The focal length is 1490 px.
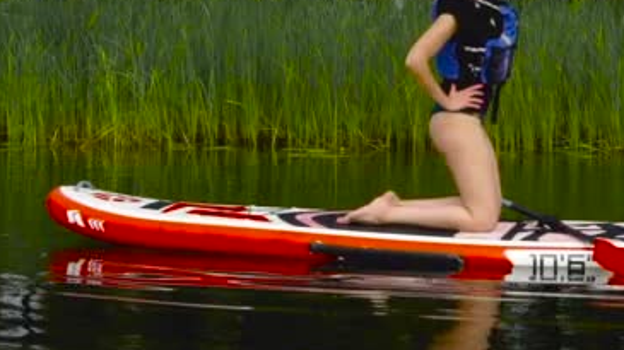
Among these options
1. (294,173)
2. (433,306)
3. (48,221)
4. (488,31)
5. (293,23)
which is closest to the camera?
(433,306)

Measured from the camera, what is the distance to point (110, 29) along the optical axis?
1278 centimetres

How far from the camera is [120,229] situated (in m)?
7.30

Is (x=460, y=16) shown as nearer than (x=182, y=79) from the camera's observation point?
Yes

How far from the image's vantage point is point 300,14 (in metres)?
12.3

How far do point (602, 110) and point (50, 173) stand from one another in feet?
14.2

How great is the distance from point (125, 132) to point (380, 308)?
702 centimetres

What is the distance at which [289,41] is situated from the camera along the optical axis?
39.1 ft

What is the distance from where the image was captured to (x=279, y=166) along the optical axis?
10.8 meters

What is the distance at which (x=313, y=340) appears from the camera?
4814 mm

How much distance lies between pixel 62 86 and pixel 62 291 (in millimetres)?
6587

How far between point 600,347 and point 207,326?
1.32 m

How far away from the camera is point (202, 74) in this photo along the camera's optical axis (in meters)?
12.1

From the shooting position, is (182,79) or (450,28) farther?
(182,79)

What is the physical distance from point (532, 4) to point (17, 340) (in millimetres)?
8368

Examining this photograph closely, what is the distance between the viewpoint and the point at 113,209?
7.36 meters

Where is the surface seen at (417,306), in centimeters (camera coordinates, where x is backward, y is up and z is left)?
(-553, -49, -39)

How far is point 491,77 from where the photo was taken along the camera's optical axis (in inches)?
264

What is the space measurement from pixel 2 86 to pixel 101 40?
93 cm

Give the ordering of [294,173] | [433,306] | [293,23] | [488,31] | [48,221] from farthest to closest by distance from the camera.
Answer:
[293,23]
[294,173]
[48,221]
[488,31]
[433,306]

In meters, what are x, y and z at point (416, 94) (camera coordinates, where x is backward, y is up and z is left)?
(-11.68, 0.63, -0.82)

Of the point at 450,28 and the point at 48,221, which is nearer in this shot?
the point at 450,28

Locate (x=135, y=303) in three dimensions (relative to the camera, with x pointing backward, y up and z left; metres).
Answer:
(-5.61, -0.48, 0.66)
